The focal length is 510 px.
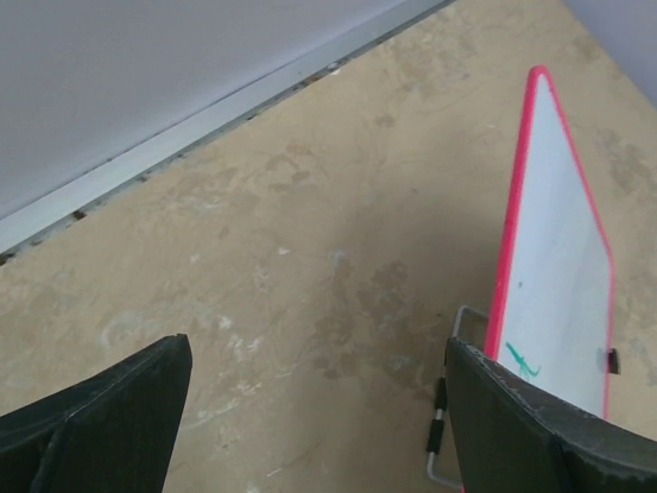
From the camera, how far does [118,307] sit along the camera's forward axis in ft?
1.17

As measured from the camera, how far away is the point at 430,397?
16.37 inches

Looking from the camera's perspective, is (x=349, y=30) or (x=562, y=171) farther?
(x=349, y=30)

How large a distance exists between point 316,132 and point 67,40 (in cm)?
24.1

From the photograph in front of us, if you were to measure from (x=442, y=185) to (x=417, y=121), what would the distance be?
74 millimetres

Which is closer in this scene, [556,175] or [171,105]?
[556,175]

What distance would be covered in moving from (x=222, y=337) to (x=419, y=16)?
0.43 meters

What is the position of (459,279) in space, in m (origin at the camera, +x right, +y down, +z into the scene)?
(0.122, 0.031, 0.471)

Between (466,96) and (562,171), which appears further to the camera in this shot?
(466,96)

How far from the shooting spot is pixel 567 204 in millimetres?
367

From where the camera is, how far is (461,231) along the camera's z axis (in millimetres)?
493

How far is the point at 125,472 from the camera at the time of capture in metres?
0.10

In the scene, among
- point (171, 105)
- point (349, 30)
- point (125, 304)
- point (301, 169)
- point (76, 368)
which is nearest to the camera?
point (76, 368)

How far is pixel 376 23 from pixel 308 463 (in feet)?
1.46

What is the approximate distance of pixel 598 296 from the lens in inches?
17.31

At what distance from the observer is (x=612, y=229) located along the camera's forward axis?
1.899ft

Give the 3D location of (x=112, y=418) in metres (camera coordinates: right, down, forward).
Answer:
(-0.041, 0.033, 0.096)

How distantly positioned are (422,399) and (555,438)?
1.155 ft

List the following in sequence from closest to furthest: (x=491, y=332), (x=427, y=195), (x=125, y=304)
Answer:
(x=491, y=332) → (x=125, y=304) → (x=427, y=195)

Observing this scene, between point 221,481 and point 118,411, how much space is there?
27.1 cm

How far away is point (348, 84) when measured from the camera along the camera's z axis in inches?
20.11

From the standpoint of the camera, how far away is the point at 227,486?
33.7cm

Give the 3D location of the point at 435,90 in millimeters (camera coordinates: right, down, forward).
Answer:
(115, -167, 552)
